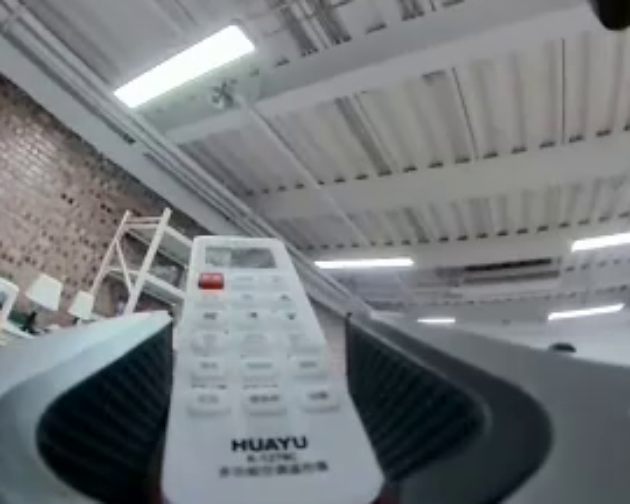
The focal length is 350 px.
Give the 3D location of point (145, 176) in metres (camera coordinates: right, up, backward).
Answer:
(-1.669, 0.695, -3.181)

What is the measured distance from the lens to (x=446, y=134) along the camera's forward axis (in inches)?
112.52

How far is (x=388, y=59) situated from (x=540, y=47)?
1100 millimetres

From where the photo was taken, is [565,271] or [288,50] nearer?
[288,50]

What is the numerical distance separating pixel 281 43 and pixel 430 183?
196.1 centimetres

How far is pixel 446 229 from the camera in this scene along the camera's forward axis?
447.6 centimetres

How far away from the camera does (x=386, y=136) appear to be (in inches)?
117.56

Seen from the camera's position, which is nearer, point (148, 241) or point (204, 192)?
point (148, 241)

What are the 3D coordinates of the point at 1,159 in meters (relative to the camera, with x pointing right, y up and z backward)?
(-2.348, 0.550, -1.966)

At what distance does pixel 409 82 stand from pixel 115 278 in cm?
297.5

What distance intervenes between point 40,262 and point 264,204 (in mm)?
2496

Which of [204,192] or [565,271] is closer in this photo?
[204,192]

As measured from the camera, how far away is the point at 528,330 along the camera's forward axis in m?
5.711

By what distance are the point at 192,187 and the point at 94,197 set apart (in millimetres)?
1110

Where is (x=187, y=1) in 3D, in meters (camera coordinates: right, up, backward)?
(-0.824, 1.658, -1.846)

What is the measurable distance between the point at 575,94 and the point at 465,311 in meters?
4.483

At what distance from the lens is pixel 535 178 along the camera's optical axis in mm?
2893

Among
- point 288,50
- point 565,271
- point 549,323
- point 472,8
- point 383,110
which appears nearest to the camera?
point 472,8

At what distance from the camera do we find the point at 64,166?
7.997 ft

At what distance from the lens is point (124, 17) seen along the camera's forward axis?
1967mm

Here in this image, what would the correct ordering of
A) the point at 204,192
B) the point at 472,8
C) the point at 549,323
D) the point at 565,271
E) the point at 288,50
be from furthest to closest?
the point at 549,323
the point at 565,271
the point at 204,192
the point at 288,50
the point at 472,8

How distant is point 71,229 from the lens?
8.360 feet

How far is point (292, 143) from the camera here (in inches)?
127.65
